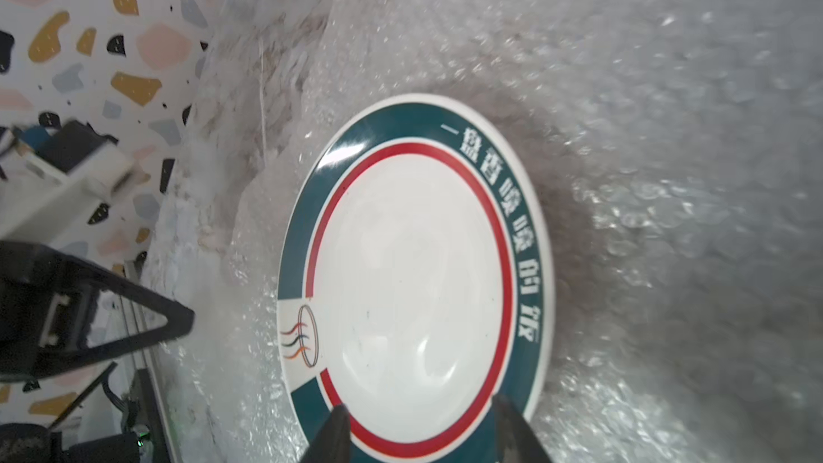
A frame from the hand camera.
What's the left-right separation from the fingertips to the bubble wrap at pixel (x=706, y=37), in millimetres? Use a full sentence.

For the fingers to line up with the bubble wrap at pixel (x=706, y=37), the hand should shift 95 millimetres to the right.

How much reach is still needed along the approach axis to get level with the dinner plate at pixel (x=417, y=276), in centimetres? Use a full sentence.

The along-axis distance from the fingertips to the dinner plate at pixel (x=417, y=276) works out to 9.0 centimetres.

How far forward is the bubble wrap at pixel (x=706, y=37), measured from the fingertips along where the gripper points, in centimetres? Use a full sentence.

The approach depth from the fingertips to the bubble wrap at pixel (x=706, y=37) is about 7.7 centimetres.

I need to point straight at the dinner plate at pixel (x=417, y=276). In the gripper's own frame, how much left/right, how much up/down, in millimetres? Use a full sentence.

To center the dinner plate at pixel (x=417, y=276) on the tool axis, the gripper moves 4 millimetres to the left and 24 millimetres down.

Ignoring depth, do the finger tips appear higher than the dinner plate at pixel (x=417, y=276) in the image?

No.

